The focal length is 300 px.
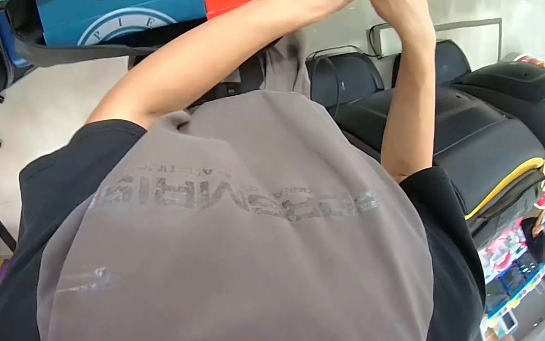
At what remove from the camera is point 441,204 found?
29.9 centimetres

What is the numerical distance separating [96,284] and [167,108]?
199mm

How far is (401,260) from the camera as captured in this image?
7.96 inches

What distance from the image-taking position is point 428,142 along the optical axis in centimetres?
37.8

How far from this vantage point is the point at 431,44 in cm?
31.6

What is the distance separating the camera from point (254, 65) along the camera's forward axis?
0.395m

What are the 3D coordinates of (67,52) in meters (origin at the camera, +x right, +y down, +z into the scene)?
(-0.277, -0.158, 0.311)

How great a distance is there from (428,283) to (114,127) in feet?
0.963

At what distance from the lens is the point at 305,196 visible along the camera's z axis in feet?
0.766

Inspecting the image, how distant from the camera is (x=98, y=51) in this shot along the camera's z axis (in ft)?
1.081

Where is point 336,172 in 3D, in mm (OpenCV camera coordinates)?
(55, 3, 251)

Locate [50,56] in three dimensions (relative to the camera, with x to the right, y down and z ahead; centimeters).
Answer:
(-30.7, -15.4, 30.7)

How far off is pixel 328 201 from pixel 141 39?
317mm

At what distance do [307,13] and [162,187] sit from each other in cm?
25.0

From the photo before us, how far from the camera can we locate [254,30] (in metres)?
0.289

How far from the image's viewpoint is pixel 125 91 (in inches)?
9.65
